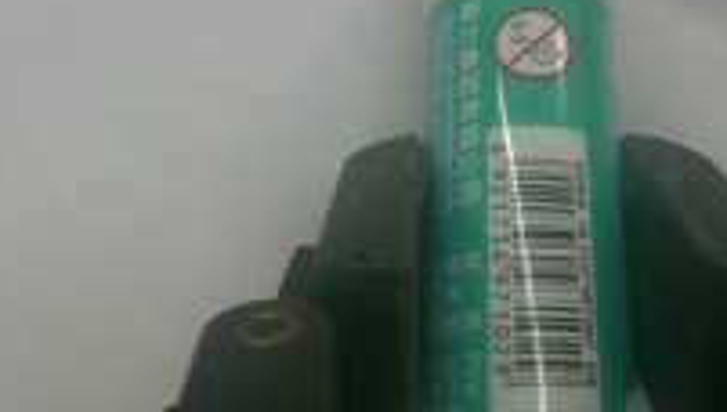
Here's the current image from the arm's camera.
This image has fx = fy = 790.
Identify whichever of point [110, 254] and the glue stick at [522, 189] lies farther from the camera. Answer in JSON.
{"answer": "point [110, 254]"}

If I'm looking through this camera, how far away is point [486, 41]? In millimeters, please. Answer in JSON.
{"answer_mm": 87}

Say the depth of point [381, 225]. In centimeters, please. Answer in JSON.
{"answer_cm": 8}

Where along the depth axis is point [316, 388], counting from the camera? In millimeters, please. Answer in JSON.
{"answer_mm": 62}

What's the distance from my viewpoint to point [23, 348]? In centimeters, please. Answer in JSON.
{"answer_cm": 11}

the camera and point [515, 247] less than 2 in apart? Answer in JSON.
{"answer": false}

